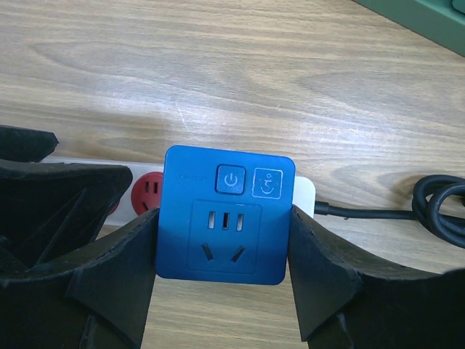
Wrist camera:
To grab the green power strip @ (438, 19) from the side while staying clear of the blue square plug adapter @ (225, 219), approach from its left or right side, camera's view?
right

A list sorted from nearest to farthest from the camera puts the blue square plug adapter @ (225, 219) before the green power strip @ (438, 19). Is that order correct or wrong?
correct

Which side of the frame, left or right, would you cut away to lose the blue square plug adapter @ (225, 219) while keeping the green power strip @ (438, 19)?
left

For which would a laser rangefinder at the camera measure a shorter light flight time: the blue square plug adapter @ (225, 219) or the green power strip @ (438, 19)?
the blue square plug adapter

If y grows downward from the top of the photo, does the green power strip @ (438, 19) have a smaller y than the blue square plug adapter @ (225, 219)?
yes

